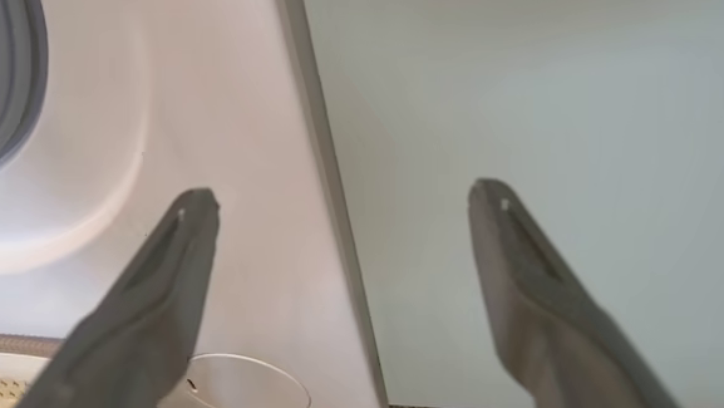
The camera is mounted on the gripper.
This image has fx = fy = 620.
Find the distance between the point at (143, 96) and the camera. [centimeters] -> around 31.6 centimeters
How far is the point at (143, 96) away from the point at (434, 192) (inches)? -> around 6.4 inches
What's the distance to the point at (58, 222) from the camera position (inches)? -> around 16.8 inches
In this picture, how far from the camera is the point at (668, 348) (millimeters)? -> around 408 millimeters
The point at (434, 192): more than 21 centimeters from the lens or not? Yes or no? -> yes
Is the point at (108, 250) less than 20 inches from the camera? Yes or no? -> yes
